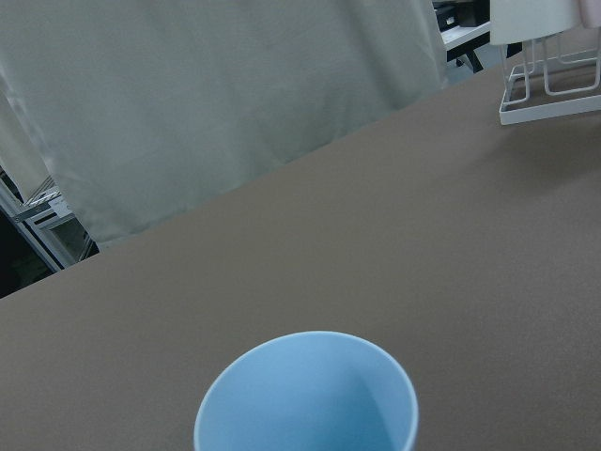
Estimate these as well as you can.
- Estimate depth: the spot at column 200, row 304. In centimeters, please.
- 39.0 cm
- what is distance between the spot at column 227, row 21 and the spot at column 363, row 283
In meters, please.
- 0.918 m
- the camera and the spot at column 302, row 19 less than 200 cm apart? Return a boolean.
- true
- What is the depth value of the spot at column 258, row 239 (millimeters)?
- 448 mm
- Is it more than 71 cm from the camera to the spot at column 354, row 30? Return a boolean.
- true
